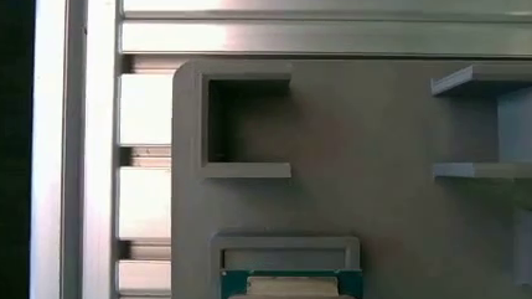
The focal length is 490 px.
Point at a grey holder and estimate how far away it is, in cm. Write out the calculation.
Position in the image: (527, 94)
Endpoints: (499, 63), (501, 177)
Size in pixels = √((501 - 499)² + (177 - 63)²) = 114 px
Real size ≈ 3.8 cm
Depth = focal length · real size / size in pixels = 490 · 3.8 / 114 = 16.3 cm
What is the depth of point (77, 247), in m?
0.21
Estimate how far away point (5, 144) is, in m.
1.06
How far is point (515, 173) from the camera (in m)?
0.16
